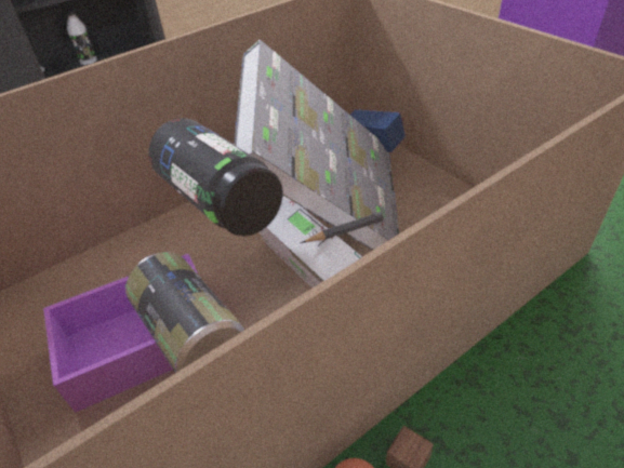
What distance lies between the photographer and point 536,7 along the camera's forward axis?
1.84 m

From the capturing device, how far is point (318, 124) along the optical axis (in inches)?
21.37

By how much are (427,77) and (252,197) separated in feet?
1.25

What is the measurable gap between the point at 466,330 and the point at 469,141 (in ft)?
0.92

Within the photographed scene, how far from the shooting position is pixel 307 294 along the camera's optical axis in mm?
276

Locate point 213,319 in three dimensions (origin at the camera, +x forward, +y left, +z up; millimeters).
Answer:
(405, 80, -69)

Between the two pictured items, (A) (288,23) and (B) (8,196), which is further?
(A) (288,23)

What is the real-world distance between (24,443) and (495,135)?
1.942 ft

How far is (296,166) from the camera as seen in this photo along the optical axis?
479mm

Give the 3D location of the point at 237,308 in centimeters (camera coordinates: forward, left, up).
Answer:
(54.7, 8.2, -8.2)

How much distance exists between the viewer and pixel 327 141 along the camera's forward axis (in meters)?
0.54

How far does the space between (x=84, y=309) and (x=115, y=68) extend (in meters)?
0.26

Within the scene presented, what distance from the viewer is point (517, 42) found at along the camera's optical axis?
0.53 m

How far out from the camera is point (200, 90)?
1.999ft

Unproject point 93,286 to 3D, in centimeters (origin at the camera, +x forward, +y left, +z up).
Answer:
(58.3, 25.7, -6.2)

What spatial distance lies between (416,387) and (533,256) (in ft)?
0.53

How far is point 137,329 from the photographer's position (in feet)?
1.74

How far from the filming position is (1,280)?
22.82 inches

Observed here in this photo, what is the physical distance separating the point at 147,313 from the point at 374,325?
0.686 ft
